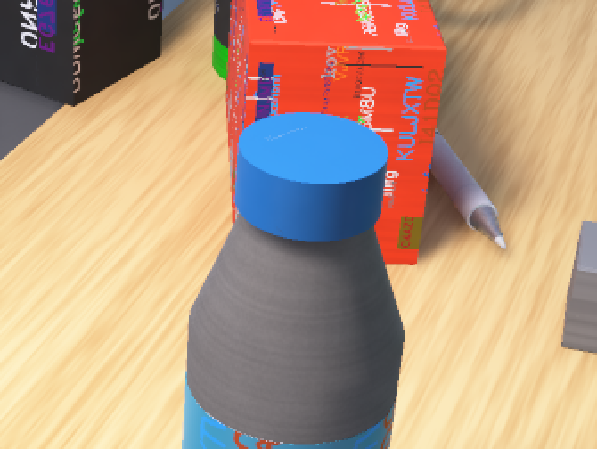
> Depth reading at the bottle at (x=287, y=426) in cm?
Around 31.6 centimeters
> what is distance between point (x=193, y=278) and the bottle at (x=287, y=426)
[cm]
Around 20.6 centimeters
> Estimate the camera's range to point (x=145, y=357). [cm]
Around 47.8 centimeters
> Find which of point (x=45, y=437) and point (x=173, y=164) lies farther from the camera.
Point (x=173, y=164)
